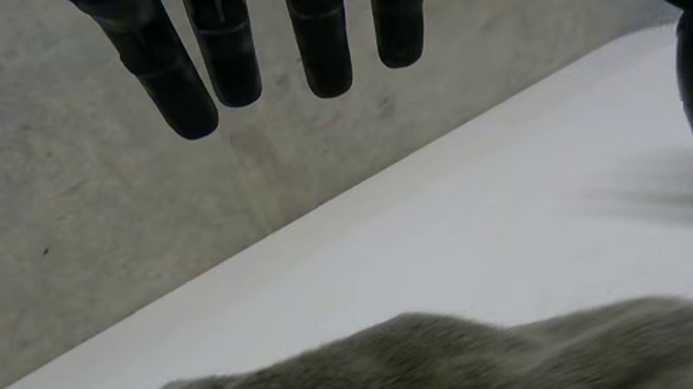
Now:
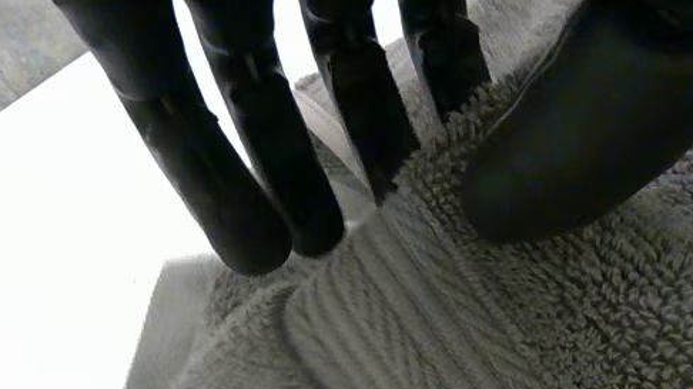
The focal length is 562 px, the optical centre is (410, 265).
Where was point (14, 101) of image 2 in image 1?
[270, 234]
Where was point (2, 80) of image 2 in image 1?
[266, 217]
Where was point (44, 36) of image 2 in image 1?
[303, 186]
